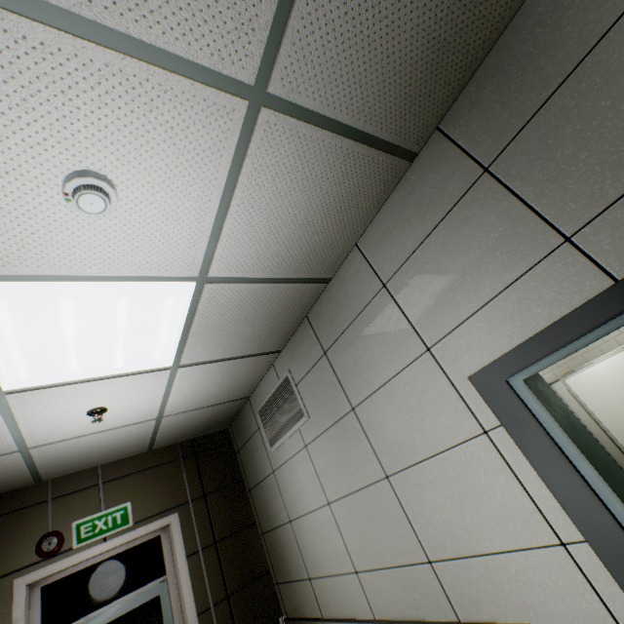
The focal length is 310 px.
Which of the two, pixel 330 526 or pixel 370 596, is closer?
pixel 370 596

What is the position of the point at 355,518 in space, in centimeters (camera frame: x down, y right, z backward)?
(155, 33, -235)

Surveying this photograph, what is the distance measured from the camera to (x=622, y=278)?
1.11 meters

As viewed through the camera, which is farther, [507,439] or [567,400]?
[567,400]

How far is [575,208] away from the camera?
1.22 meters

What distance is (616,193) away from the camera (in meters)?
1.13

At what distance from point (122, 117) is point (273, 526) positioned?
3.86 metres

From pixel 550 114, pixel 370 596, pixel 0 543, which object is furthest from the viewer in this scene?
pixel 0 543

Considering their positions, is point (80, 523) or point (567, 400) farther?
point (567, 400)

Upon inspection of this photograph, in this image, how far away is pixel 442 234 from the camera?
167 cm

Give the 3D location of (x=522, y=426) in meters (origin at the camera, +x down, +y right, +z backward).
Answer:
(0.51, 0.94, -1.39)

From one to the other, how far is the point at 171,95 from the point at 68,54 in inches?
10.8

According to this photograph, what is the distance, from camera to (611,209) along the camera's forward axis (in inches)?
44.9

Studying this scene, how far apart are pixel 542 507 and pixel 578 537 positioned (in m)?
0.14

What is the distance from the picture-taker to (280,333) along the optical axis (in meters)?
2.76

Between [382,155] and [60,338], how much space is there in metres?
2.02

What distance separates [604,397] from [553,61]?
4402mm

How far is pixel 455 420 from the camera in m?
1.67

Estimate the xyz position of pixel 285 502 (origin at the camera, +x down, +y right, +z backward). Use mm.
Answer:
(1955, -275, -3199)

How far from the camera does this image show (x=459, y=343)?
1.63 m

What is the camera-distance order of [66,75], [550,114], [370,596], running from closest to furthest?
[66,75] → [550,114] → [370,596]

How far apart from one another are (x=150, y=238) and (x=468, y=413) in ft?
5.89

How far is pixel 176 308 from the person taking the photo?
1928 millimetres
